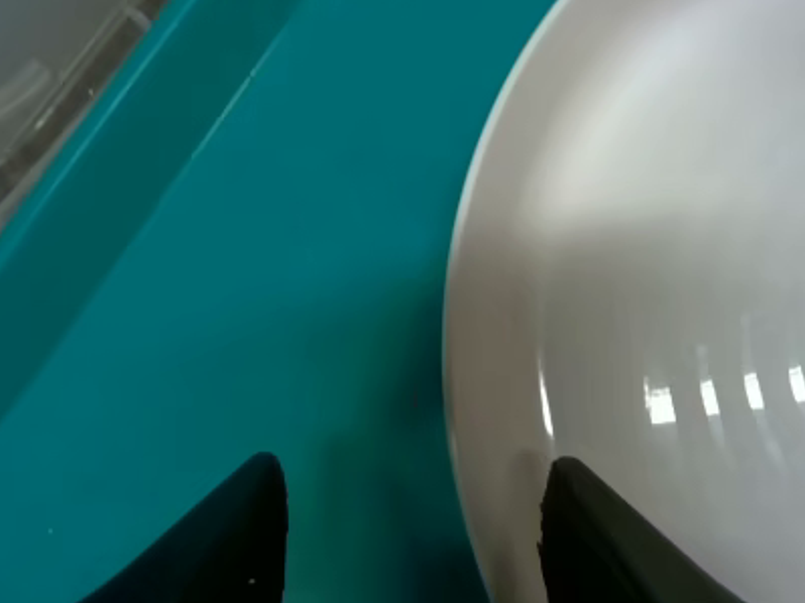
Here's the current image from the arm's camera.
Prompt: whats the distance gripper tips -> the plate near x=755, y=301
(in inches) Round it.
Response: 3

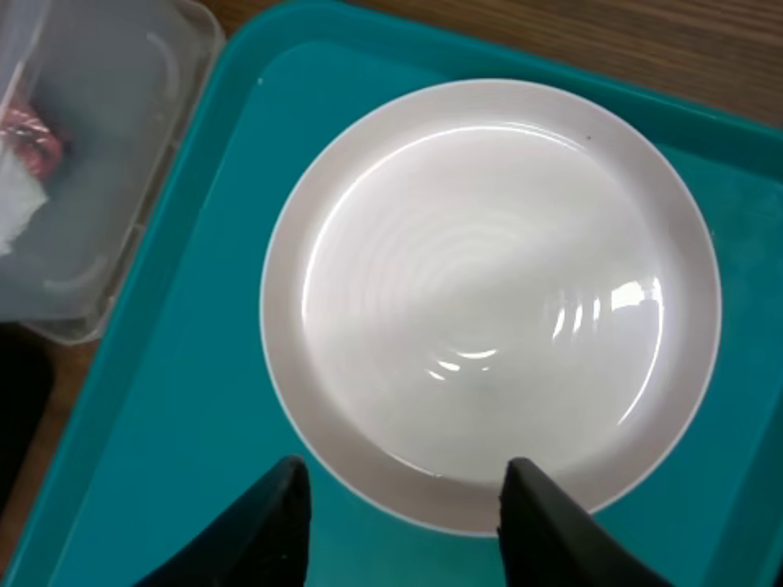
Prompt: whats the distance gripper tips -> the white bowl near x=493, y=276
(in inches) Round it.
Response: 6

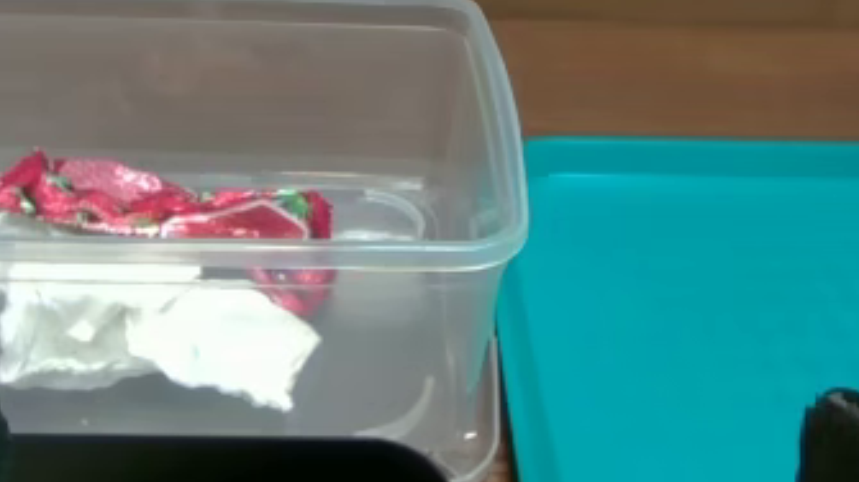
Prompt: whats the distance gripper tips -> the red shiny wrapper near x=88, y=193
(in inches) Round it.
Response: 11

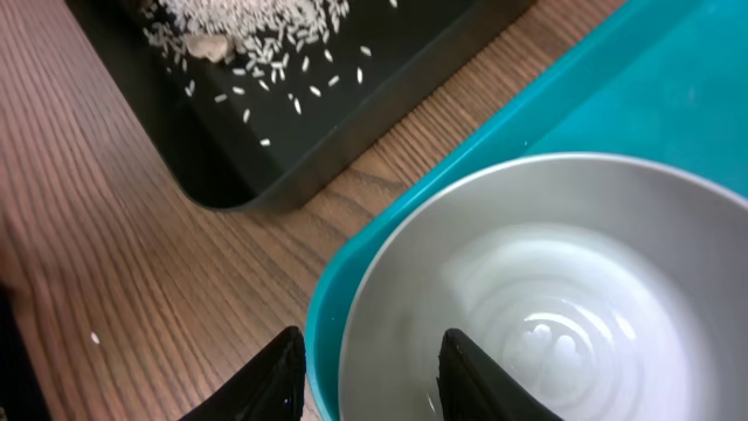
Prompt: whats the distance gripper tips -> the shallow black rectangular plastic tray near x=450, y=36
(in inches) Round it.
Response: 4

